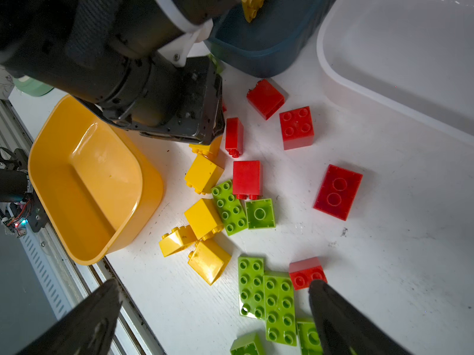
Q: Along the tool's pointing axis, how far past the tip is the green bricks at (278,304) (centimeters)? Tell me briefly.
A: Still 7.7 centimetres.
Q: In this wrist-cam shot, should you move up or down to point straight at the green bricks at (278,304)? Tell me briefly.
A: Down.
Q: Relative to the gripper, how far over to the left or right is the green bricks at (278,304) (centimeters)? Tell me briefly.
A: 7.6 centimetres right or so.
